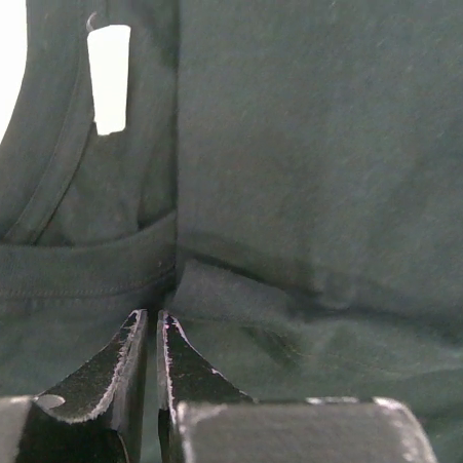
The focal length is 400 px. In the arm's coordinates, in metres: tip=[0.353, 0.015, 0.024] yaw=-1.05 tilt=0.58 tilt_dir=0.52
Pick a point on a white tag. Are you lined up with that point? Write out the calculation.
White tag: pixel (106, 41)
Spot straight below the gripper: (154, 308)
Gap right in the image: about -0.016 m
Gap up in the image: about 0.095 m
Image right, in the arm's axes = (cos(yaw), sin(yaw)) = (cos(-1.05), sin(-1.05)) = (0.498, -0.867)
Image up, in the arm's axes = (-sin(yaw), cos(yaw)) = (0.867, 0.498)
Move = gap right * image right + gap up * image up = -0.016 * (0.498, -0.867) + 0.095 * (0.867, 0.498) = (0.074, 0.061) m
Target = tip + move = (0.353, 0.015) + (0.074, 0.061) = (0.427, 0.076) m
Distance to move = sqrt(0.074^2 + 0.061^2) = 0.096 m
Lined up (within 0.02 m)? 0.096 >= 0.02, so no
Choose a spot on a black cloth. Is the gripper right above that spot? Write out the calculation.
Black cloth: pixel (323, 132)
Spot straight below the gripper: (154, 308)
Gap right in the image: about 0.059 m
Gap up in the image: about 0.067 m
Image right, in the arm's axes = (cos(yaw), sin(yaw)) = (cos(-1.05), sin(-1.05)) = (0.498, -0.867)
Image up, in the arm's axes = (-sin(yaw), cos(yaw)) = (0.867, 0.498)
Move = gap right * image right + gap up * image up = 0.059 * (0.498, -0.867) + 0.067 * (0.867, 0.498) = (0.087, -0.018) m
Target = tip + move = (0.353, 0.015) + (0.087, -0.018) = (0.440, -0.003) m
Distance to move = sqrt(0.087^2 + (-0.018)^2) = 0.089 m
Lined up (within 0.02 m)? 0.089 >= 0.02, so no
